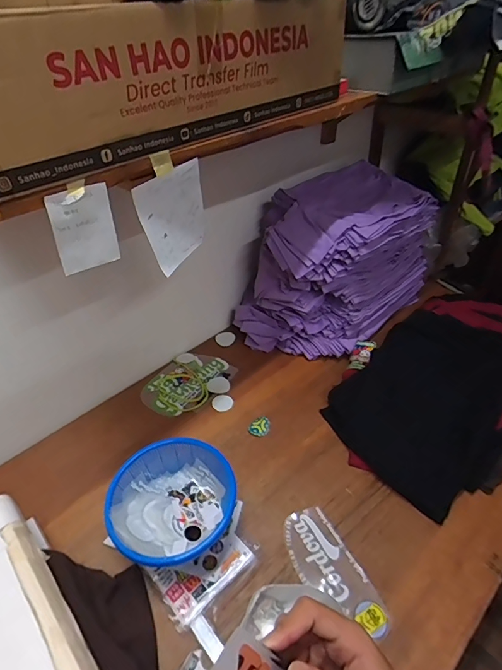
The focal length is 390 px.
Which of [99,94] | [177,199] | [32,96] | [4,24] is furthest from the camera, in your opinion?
[177,199]

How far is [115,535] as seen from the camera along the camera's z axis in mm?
675

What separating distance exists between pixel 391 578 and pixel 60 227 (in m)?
0.80

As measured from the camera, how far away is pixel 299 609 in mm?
279

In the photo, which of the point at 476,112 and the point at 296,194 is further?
the point at 476,112

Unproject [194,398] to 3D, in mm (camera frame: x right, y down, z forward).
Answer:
(-152, 170, 1054)

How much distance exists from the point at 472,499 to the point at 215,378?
0.67 metres

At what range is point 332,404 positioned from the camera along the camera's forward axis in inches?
39.76

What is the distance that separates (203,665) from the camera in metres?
0.63

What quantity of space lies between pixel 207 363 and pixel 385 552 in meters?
0.64

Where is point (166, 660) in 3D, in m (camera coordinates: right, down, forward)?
(-0.139, 0.532, 0.641)

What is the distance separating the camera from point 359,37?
0.72 m

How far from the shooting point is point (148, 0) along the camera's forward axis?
43.6 cm

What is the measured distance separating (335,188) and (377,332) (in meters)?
0.46

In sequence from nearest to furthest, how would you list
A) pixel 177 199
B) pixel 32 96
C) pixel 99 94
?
1. pixel 32 96
2. pixel 99 94
3. pixel 177 199

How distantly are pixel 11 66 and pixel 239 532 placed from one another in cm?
80.0

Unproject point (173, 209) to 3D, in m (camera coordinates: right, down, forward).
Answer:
(-0.116, -0.188, 0.586)

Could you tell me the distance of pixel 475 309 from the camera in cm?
118.0

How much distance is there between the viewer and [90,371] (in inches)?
42.38

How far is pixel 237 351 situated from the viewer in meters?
1.17

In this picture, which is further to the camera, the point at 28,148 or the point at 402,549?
the point at 402,549

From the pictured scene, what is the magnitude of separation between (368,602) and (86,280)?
0.94 m

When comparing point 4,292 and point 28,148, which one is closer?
point 28,148
